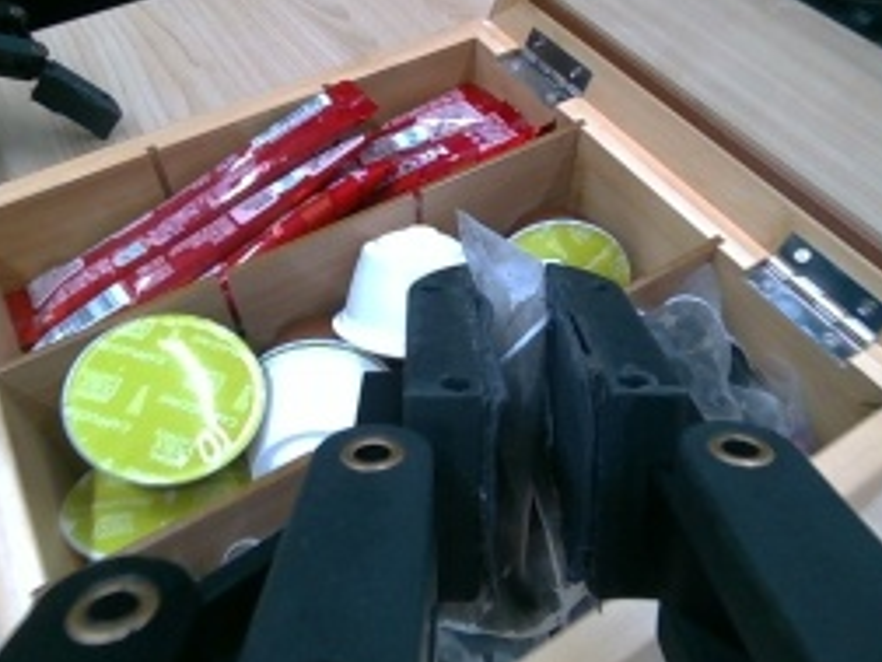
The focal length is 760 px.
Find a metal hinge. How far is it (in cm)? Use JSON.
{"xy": [803, 281], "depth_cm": 22.9}
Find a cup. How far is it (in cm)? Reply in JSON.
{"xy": [411, 250], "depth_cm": 23.8}
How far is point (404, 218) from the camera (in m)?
0.256
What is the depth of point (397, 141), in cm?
30.2
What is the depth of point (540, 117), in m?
0.294
